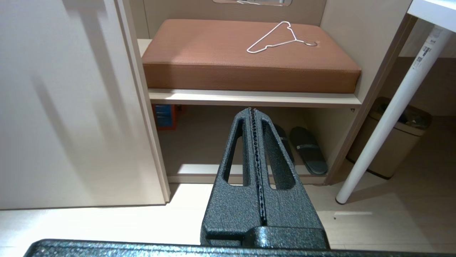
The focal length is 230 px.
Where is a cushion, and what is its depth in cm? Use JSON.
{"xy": [221, 61], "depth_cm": 70.3}
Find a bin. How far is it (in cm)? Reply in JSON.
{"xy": [395, 139], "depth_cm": 91.3}
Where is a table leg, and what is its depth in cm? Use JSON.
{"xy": [395, 107], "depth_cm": 63.2}
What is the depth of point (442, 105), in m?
1.382
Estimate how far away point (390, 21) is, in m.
0.603
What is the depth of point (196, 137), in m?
1.101
